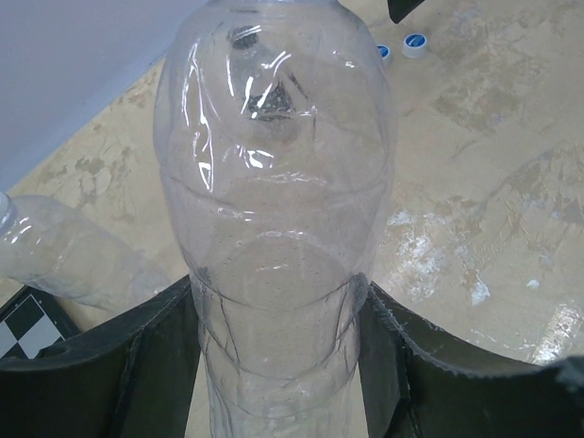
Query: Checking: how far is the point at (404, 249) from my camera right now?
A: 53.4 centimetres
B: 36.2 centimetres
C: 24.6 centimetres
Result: B: 36.2 centimetres
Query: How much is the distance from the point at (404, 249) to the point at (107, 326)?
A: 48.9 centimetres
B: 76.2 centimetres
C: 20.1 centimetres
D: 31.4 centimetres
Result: D: 31.4 centimetres
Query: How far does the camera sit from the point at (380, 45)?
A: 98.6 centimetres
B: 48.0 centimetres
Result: B: 48.0 centimetres
